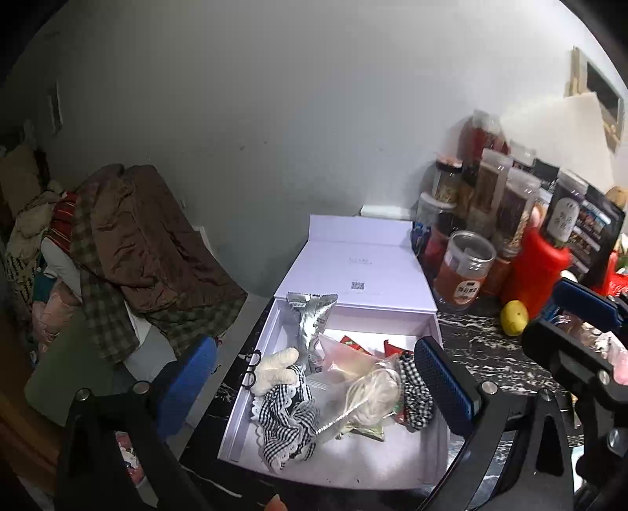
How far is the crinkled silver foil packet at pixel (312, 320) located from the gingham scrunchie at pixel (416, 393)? 153 millimeters
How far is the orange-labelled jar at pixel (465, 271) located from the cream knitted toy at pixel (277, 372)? 297 millimeters
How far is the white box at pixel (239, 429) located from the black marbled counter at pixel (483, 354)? 355 millimeters
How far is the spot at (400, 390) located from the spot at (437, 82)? 525 millimeters
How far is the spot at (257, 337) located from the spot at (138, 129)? 829 millimeters
